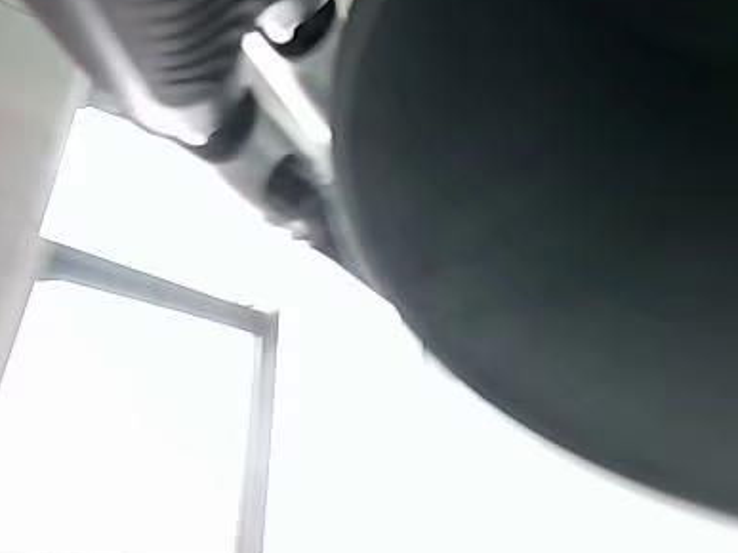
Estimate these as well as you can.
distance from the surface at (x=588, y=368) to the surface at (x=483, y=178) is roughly 0.03 m
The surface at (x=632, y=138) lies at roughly 0.10 m from the camera.
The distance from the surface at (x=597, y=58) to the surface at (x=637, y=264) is 0.03 m.
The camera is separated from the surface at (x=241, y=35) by 0.05 m.
